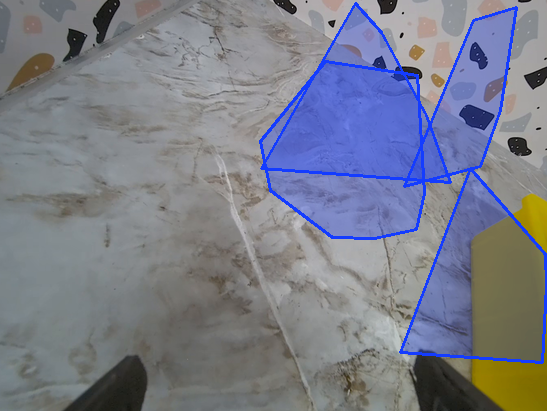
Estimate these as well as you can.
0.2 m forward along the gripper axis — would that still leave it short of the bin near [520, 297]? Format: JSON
{"estimate": false}
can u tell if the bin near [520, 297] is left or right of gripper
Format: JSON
{"estimate": "right"}
